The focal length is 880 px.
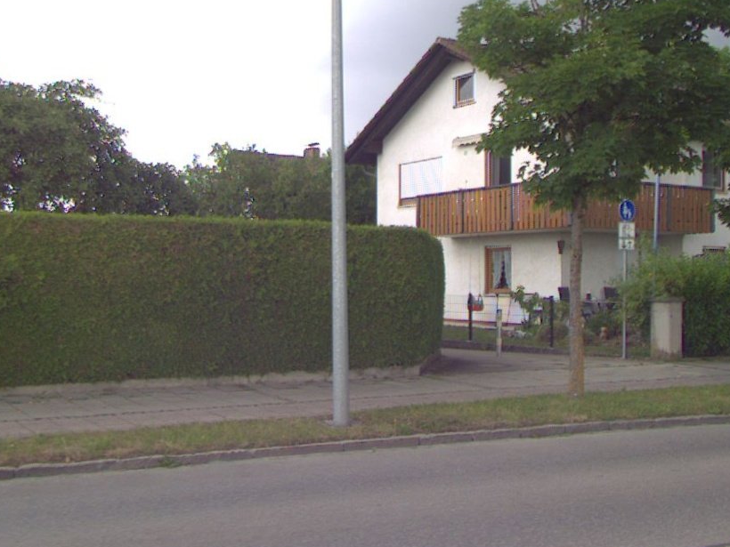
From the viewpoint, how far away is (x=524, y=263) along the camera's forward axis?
24991 mm

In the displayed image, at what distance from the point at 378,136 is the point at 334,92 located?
69.5 feet

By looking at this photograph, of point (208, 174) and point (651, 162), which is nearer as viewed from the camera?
point (651, 162)

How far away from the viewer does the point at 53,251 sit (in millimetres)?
10090

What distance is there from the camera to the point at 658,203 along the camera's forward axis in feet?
79.3

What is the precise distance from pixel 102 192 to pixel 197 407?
8.10 metres

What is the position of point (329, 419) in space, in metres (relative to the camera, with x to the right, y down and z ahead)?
(-0.40, 1.49, 9.36)

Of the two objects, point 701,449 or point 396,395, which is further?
point 396,395

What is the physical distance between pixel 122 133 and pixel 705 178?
1743 cm

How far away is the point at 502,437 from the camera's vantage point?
9302 millimetres

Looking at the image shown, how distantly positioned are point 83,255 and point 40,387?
1650mm

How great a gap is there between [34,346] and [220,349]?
2.56 metres

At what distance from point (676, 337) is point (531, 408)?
9019 mm

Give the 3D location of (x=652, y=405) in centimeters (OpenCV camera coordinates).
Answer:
(333, 149, 1094)

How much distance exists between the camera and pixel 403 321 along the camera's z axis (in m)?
13.6

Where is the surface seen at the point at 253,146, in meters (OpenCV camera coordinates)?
(-5.00, -5.39, 38.32)

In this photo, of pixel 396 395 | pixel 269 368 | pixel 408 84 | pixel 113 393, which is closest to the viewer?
pixel 113 393

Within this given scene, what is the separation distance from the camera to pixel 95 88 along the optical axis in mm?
18536

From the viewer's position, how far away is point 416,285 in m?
13.7

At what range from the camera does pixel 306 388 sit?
11616 mm

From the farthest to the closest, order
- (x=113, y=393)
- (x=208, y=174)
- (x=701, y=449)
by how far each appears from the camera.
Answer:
(x=208, y=174), (x=113, y=393), (x=701, y=449)

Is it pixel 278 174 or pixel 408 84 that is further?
pixel 278 174

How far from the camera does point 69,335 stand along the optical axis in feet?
34.2
